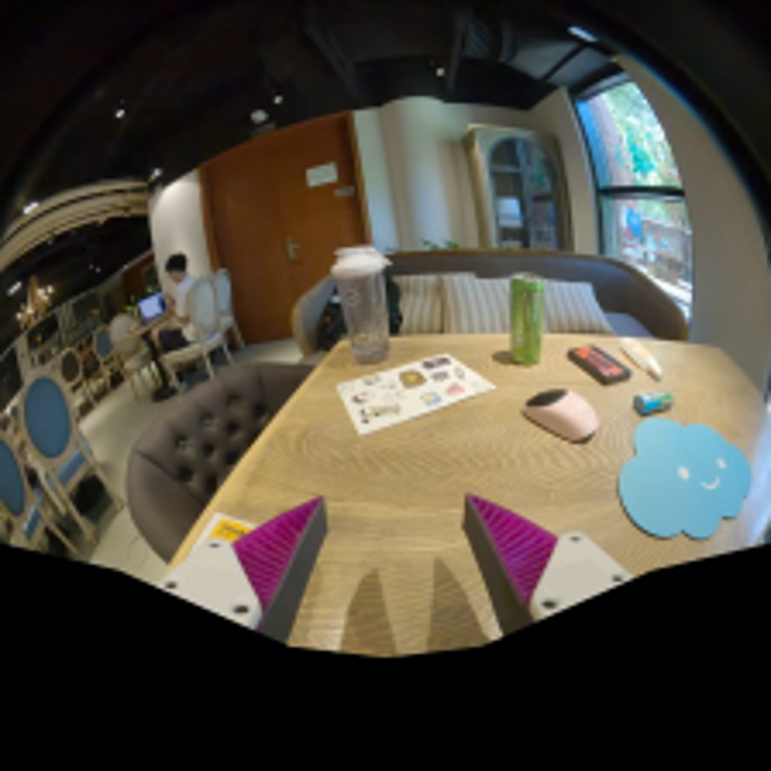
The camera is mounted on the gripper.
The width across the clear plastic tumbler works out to 0.079 m.
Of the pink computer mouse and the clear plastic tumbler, the pink computer mouse is less tall.
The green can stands 0.141 m high.
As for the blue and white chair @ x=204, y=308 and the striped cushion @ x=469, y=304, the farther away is the blue and white chair.
